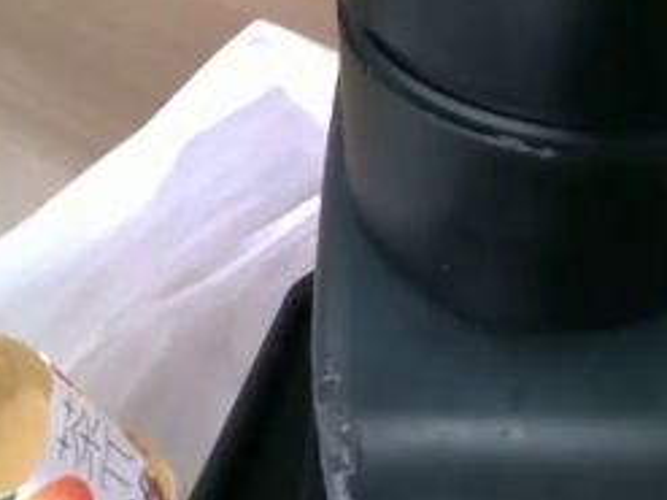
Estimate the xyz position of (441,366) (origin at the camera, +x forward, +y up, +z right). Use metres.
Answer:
(0.068, -0.009, 0.008)

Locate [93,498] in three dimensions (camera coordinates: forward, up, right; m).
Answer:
(0.350, -0.098, -0.094)

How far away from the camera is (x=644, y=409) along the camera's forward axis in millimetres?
64

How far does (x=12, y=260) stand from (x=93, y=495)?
96 mm

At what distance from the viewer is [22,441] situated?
1.045 ft

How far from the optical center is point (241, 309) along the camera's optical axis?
18.46 inches

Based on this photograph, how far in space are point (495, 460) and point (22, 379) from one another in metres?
0.291

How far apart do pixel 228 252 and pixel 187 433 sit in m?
0.093

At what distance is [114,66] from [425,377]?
2.109 ft

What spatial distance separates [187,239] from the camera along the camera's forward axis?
1.442 feet

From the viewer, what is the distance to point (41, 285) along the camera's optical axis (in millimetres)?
371

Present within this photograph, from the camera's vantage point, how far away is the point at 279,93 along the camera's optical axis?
1.299ft

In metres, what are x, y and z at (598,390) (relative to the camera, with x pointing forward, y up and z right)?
(0.066, -0.011, 0.020)

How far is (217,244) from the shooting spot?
17.84 inches

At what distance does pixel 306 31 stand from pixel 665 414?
0.610 metres

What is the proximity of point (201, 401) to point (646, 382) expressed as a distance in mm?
401

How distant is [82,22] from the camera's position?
0.714m

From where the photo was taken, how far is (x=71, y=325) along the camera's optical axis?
41.9cm
